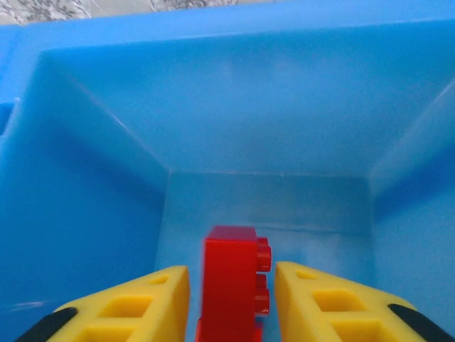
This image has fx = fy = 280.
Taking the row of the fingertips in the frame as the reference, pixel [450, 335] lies below it.
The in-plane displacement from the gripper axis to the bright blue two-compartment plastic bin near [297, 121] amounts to 3 centimetres to the right and 4 centimetres up.
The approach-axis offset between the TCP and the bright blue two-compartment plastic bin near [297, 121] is 4 centimetres.
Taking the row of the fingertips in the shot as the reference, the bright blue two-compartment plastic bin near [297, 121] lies above it.
